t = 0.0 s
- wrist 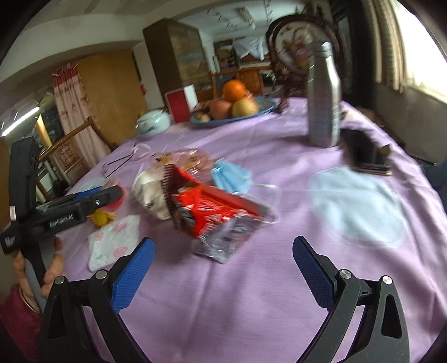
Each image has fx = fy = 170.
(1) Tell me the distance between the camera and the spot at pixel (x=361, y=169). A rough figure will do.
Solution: About 213 millimeters.
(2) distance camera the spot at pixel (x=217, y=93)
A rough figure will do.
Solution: It's roughly 1142 millimeters from the lens.
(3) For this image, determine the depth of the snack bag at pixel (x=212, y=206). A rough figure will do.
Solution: Estimated at 145 millimeters.
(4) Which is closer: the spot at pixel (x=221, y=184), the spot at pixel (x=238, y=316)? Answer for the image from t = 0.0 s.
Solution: Closer: the spot at pixel (x=238, y=316)
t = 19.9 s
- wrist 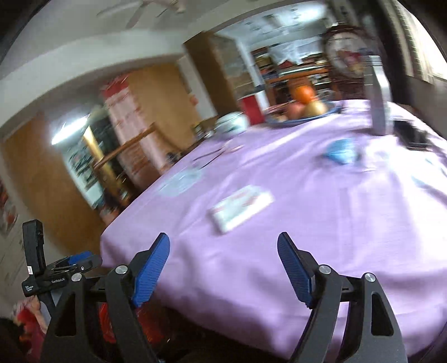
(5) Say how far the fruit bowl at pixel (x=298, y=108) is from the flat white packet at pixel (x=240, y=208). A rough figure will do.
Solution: roughly 486 millimeters
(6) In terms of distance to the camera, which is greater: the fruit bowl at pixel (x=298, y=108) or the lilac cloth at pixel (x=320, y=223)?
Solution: The farther one is the fruit bowl.
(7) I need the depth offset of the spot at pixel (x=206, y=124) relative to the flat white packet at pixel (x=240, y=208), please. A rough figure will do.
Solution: By about 2240 millimeters.
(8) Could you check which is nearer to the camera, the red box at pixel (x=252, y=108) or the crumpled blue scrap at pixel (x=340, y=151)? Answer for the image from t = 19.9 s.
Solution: That's the crumpled blue scrap.
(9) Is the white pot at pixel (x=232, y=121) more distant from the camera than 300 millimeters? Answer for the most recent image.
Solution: Yes.
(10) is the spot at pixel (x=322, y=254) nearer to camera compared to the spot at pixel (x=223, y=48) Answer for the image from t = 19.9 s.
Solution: Yes.
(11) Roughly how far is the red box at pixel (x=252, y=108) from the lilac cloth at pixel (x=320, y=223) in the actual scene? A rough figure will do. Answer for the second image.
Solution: 643 millimeters or so.
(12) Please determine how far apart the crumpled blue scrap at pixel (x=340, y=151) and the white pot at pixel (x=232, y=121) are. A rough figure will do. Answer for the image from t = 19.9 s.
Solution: Roughly 476 millimeters.
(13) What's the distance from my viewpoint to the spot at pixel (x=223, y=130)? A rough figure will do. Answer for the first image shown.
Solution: I'd estimate 429 millimeters.
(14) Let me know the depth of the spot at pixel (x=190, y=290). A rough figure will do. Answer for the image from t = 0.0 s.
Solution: 143 millimeters.
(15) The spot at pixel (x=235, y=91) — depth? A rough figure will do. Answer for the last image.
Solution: The depth is 2379 millimeters.
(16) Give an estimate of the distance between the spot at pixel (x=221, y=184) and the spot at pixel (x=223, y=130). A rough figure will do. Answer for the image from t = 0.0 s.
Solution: approx 262 millimeters
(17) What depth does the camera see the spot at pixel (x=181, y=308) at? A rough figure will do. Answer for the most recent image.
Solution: Its depth is about 175 millimeters.
